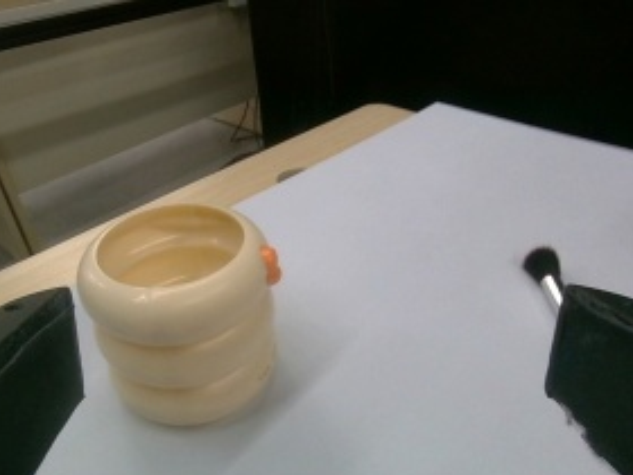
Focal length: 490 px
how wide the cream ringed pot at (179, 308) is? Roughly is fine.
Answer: 0.10m
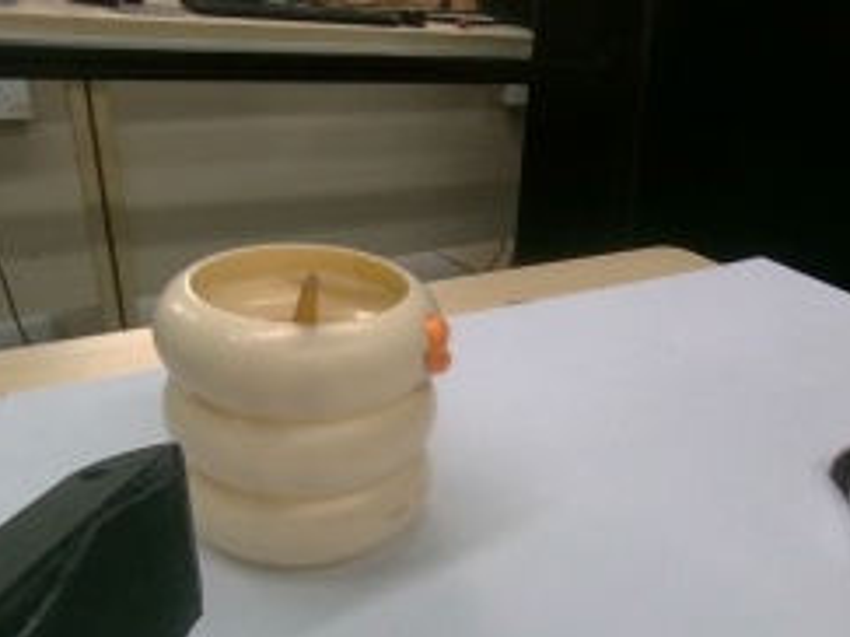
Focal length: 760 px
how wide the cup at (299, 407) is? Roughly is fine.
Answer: 0.10m
